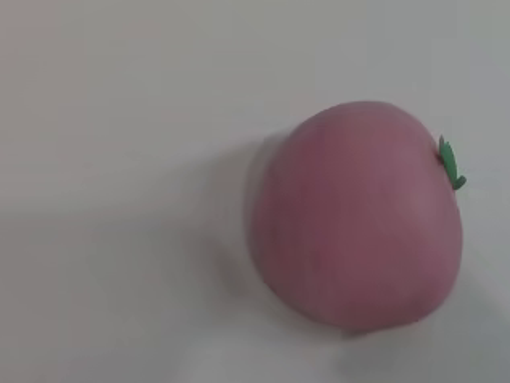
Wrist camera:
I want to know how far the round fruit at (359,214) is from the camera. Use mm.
around 246 millimetres
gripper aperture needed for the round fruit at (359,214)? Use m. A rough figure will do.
around 0.06 metres
